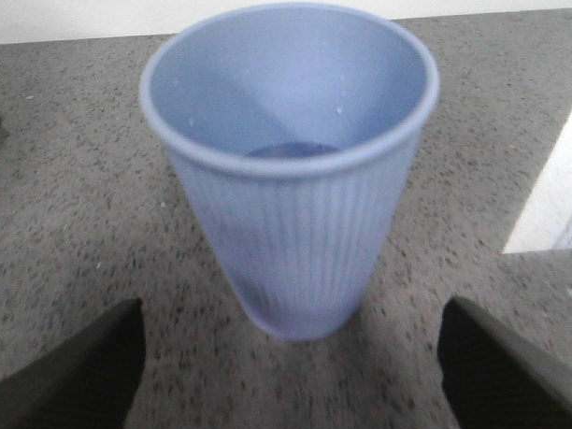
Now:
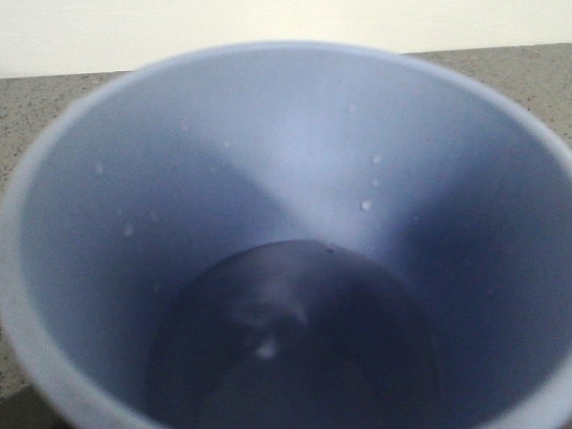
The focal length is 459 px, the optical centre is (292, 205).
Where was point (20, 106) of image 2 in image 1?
[101, 59]
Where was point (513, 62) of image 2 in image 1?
[499, 24]
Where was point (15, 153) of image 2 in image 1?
[103, 93]
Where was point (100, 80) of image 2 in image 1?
[161, 40]
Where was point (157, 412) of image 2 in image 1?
on the gripper
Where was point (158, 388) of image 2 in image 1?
on the gripper
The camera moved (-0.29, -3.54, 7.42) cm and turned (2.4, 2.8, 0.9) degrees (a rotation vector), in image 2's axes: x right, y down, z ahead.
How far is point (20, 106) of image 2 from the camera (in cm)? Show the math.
Match in image 1: (101, 59)
Lens distortion: small
Corrected for the turn = (101, 59) rotated by (-2.4, -2.8, -0.9) degrees = (75, 80)
Disparity in x = 75 - 20 = 55 px
Pixels from centre = 75 - 292 = -217 px
Depth = (focal length * move right - pixels from centre * move ahead) / disparity = (459 * (-0.29) - (-217) * 7.42) / 55 = (-133.11 - (-1610.14)) / 55 = 1477.03 / 55 = 26.9 cm
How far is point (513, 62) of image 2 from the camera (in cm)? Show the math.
Match in image 1: (499, 24)
Lens distortion: small
Corrected for the turn = (499, 24) rotated by (-2.4, -2.8, -0.9) degrees = (467, 46)
Disparity in x = 467 - 513 = -46 px
Pixels from centre = 467 - 292 = 175 px
Depth = (focal length * move right - pixels from centre * move ahead) / disparity = (459 * (-0.29) - 175 * 7.42) / (-46) = (-133.11 - 1298.5) / (-46) = -1431.61 / (-46) = 31.1 cm
